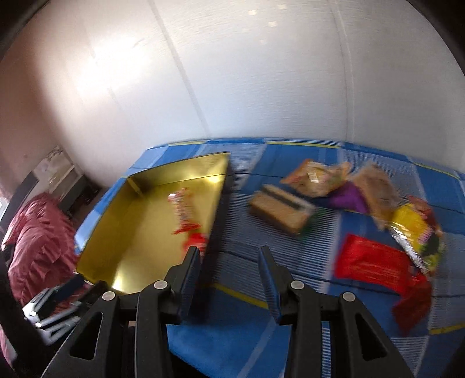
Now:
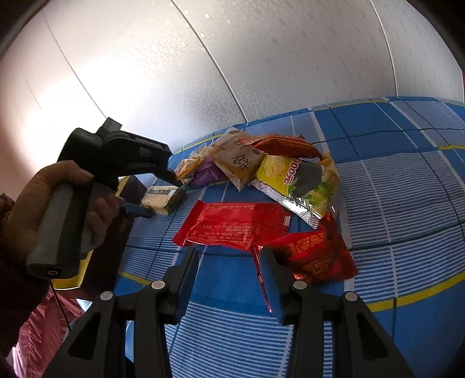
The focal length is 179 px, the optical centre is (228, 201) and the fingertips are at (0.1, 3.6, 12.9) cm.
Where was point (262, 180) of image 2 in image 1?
[398, 229]
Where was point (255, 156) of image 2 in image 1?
[395, 204]
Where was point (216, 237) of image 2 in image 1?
[374, 275]
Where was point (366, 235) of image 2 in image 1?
[440, 288]
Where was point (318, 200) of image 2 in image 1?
[434, 263]
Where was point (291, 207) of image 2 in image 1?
[415, 260]
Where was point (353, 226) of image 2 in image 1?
[436, 281]
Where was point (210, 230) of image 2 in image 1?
[369, 268]
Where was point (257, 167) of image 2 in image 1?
[393, 214]
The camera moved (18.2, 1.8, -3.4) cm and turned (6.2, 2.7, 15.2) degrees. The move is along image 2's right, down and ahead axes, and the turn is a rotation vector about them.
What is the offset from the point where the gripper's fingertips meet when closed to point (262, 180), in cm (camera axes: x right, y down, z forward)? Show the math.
In image 1: (398, 229)
Lens distortion: too large to triangulate
Estimated depth ≈ 19.4 cm
Right of the camera = (x − centre x) × depth ÷ focal length = (262 − 228) × 19.4 ÷ 179 = 3.7 cm
Down from the camera = (y − centre y) × depth ÷ focal length = (180 − 201) × 19.4 ÷ 179 = -2.3 cm
From the fingertips = (right, down, depth) − fingertips = (3.7, -2.3, 19.4) − (0.1, 3.6, 12.9) = (3.6, -5.9, 6.5) cm
Is that point where the fingertips would close? no
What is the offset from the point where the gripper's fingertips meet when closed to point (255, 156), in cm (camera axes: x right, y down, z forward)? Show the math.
In image 1: (395, 204)
Lens distortion: too large to triangulate
Estimated depth ≈ 21.0 cm
Right of the camera = (x − centre x) × depth ÷ focal length = (255 − 228) × 21.0 ÷ 179 = 3.2 cm
Down from the camera = (y − centre y) × depth ÷ focal length = (156 − 201) × 21.0 ÷ 179 = -5.3 cm
From the fingertips = (right, down, depth) − fingertips = (3.2, -5.3, 21.0) − (0.1, 3.6, 12.9) = (3.1, -8.9, 8.1) cm
Is that point where the fingertips would close? no
